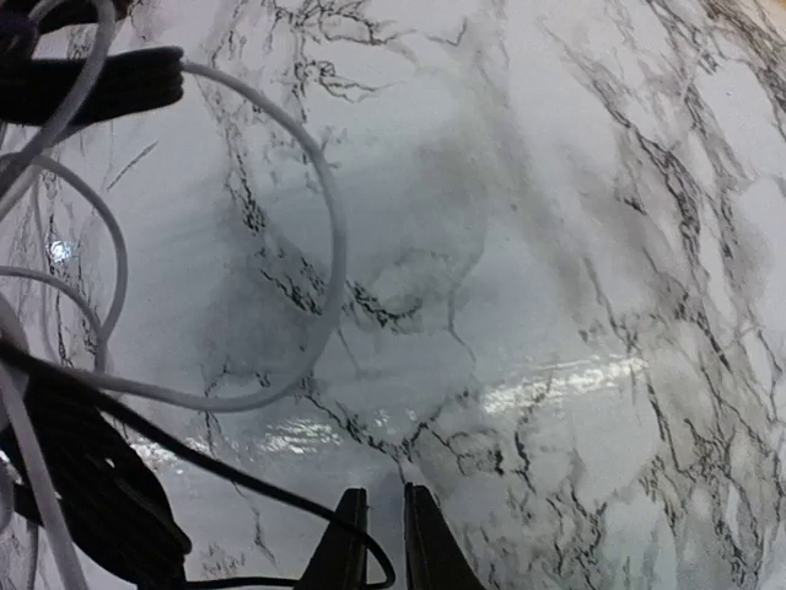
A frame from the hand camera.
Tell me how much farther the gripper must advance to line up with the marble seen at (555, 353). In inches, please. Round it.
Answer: Estimated 1 inch.
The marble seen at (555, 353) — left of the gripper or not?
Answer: no
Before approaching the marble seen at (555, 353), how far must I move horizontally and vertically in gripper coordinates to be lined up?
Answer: Move the gripper 4.5 cm right and 2.6 cm up.
